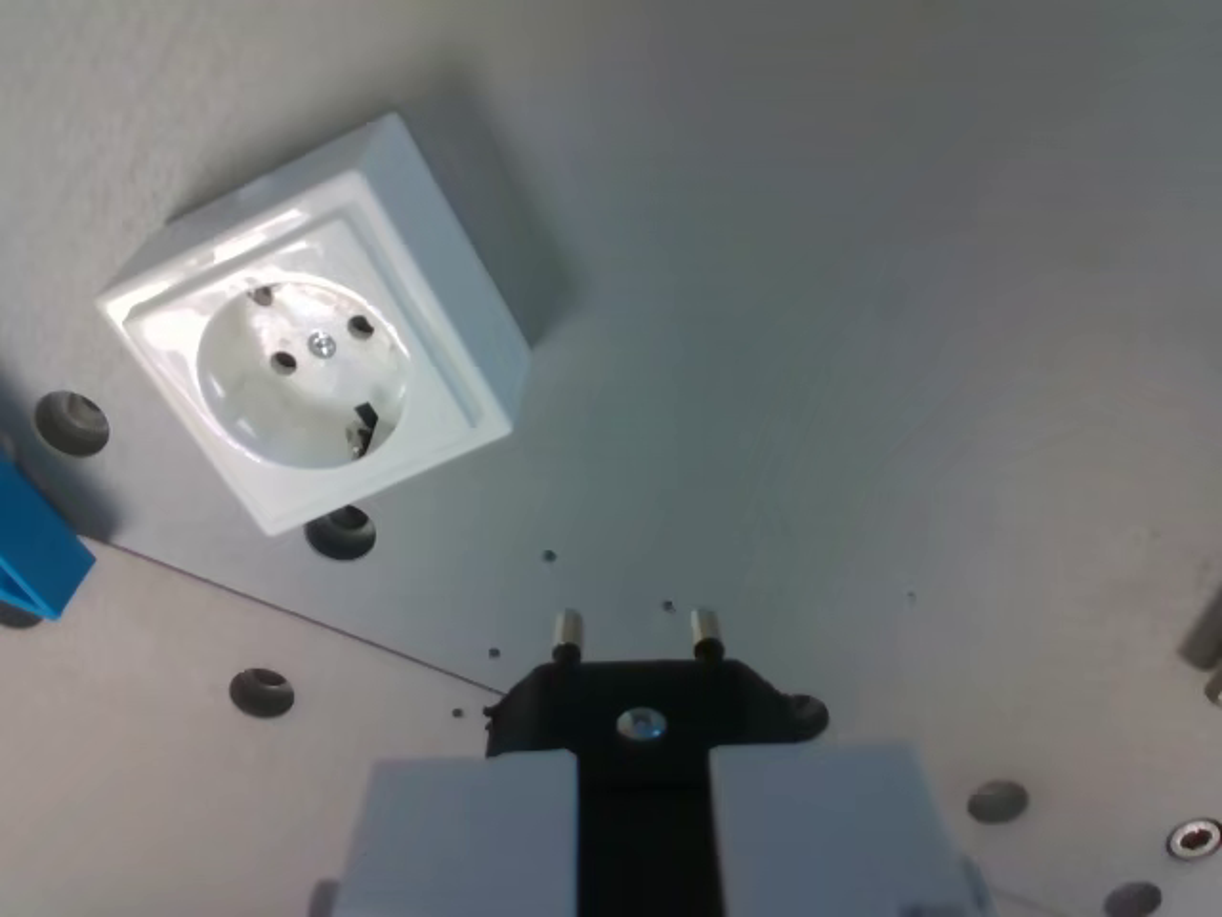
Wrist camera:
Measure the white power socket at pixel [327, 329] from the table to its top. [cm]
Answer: 5.1 cm
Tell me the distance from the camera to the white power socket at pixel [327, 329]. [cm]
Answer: 24.4 cm
